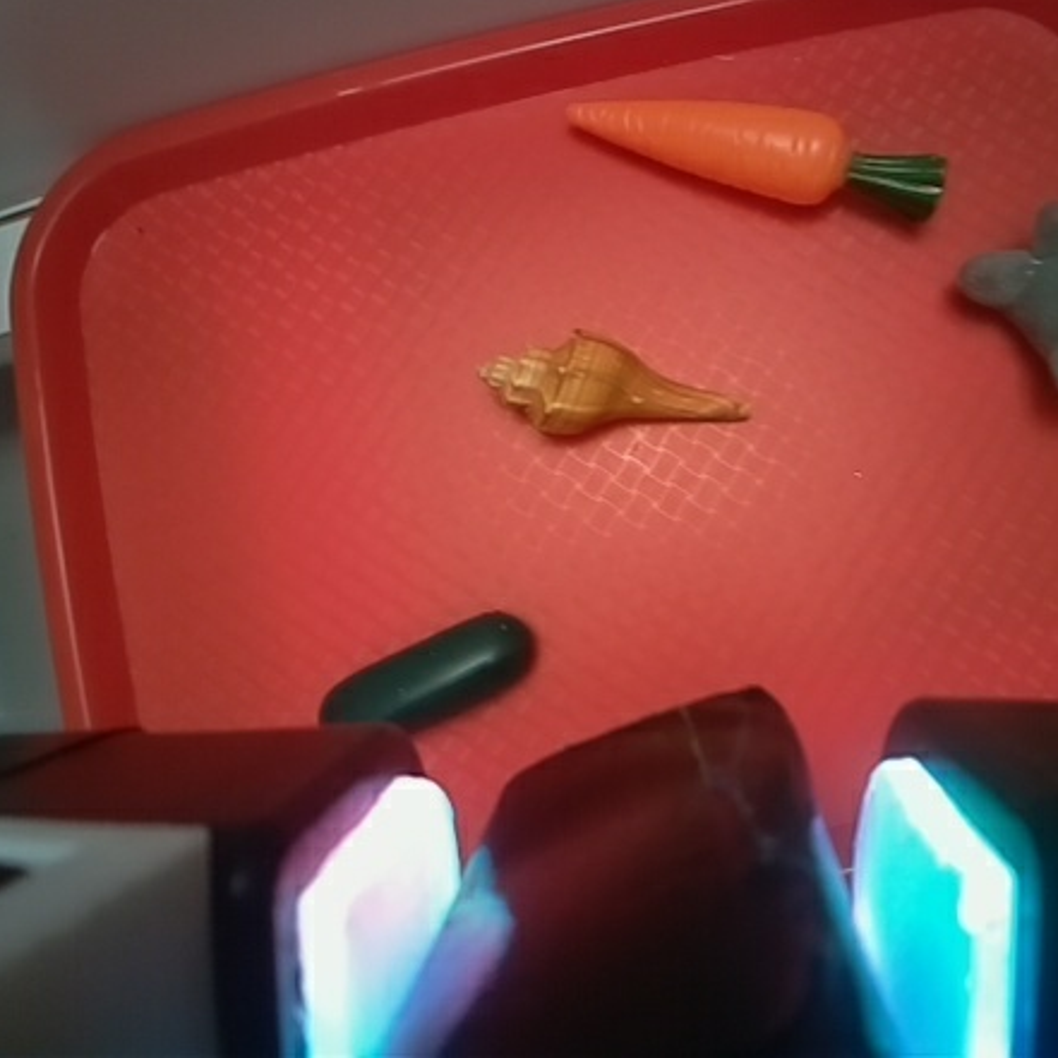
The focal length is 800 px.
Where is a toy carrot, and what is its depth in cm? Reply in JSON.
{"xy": [780, 152], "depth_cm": 25.1}
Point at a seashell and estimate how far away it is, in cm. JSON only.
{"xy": [588, 385], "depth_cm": 24.3}
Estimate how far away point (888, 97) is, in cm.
27.1
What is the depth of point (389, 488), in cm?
26.3
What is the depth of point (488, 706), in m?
0.26
